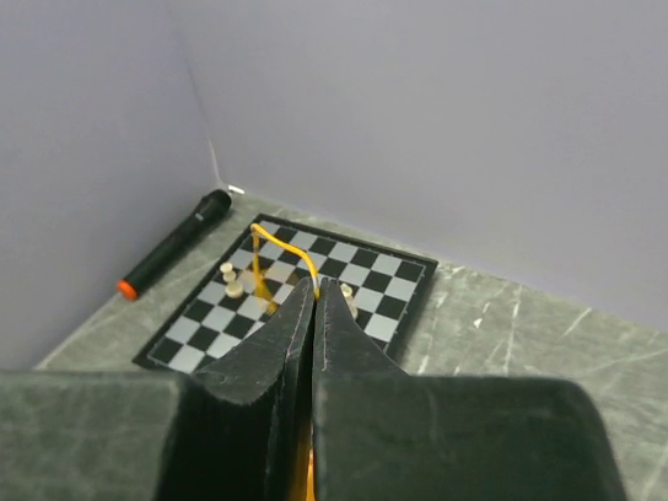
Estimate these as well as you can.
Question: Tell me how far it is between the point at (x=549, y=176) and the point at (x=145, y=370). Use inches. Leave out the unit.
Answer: 22.1

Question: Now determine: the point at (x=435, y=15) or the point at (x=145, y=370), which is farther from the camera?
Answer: point at (x=145, y=370)

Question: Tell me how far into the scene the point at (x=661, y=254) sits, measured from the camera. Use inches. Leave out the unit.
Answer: 21.8

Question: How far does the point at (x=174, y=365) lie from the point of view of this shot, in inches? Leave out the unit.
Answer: 24.9

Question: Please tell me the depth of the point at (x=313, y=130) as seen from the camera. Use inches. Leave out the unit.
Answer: 28.4

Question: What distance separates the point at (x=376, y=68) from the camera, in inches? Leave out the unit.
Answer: 23.5

